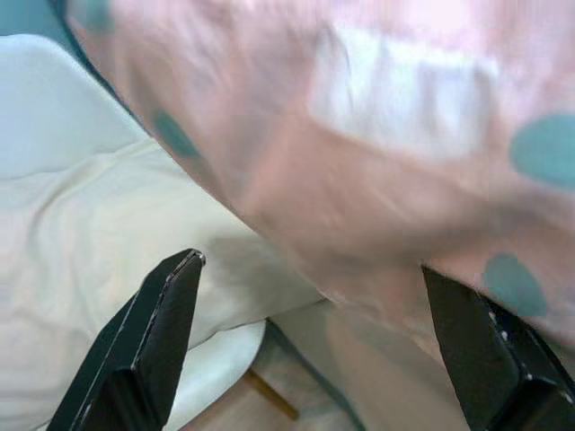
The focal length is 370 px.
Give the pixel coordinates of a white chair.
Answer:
(71,100)

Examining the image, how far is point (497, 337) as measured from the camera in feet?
0.242

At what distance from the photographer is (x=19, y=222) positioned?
20.20 inches

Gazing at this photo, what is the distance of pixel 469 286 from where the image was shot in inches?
3.22

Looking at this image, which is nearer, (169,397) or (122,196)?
(169,397)

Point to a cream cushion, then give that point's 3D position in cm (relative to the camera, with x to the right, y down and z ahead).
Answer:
(98, 259), at (-24.7, 5.7, 46.9)

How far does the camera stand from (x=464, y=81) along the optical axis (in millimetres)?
71

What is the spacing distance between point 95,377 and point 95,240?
0.476 meters

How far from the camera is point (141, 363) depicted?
6.9cm

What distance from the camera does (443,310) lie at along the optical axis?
0.086 metres

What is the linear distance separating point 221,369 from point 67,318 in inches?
7.71

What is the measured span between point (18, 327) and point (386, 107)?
52.1 centimetres

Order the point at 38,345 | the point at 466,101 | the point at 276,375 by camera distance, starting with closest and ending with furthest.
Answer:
the point at 466,101
the point at 38,345
the point at 276,375

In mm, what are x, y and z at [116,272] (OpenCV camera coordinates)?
(-218, 71, 457)

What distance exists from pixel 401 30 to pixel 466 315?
0.205 ft

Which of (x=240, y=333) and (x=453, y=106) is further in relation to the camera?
(x=240, y=333)

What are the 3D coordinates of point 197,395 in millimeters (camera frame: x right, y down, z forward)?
(-119, 228, 463)

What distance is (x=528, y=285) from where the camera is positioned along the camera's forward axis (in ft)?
0.259

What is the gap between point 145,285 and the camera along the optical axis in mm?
85

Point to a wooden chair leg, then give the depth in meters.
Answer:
(269, 395), 0.863 meters
